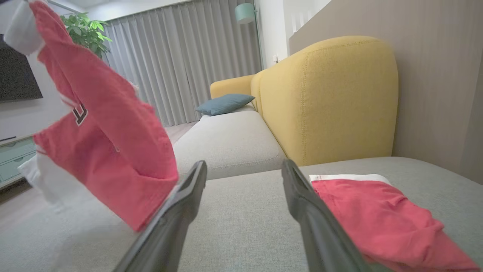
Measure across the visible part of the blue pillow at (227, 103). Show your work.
True size ≈ 52.9 cm
Opposite edges: (200, 112), (251, 96)
Size in pixels = √((251 − 200)² + (112 − 96)²) = 53 px
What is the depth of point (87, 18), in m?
2.665
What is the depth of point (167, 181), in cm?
30.8
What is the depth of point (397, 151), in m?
0.582
